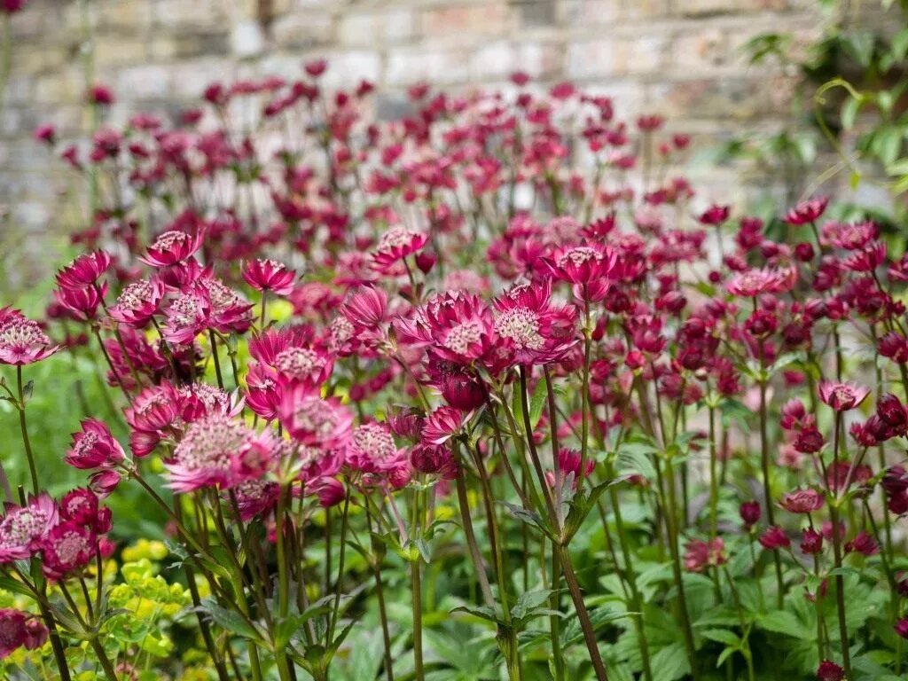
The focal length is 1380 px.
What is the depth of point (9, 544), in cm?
47.5
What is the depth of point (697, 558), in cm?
66.0
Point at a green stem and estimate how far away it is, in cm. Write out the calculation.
Pixel: (26, 431)
Opposite edges: (16, 365), (35, 496)
Size in the image = sqrt((35 - 16)**2 + (496 - 365)**2) = 132 px
Physical size ~ 5.0 cm
Depth = focal length * physical size / size in the image = 1380 * 5.0 / 132 = 52.3 cm
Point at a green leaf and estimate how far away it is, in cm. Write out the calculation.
Pixel: (229, 620)
Opposite edges: (200, 603), (262, 640)
Size in the image = sqrt((262 - 200)**2 + (640 - 603)**2) = 72 px
Physical size ~ 2.4 cm
Depth = focal length * physical size / size in the image = 1380 * 2.4 / 72 = 46.0 cm
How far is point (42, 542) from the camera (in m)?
0.471
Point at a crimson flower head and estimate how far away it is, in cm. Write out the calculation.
Pixel: (214, 454)
Opposite edges: (167, 477), (266, 434)
Size in the image = sqrt((266 - 167)**2 + (477 - 434)**2) = 108 px
Physical size ~ 3.4 cm
Depth = focal length * physical size / size in the image = 1380 * 3.4 / 108 = 43.4 cm
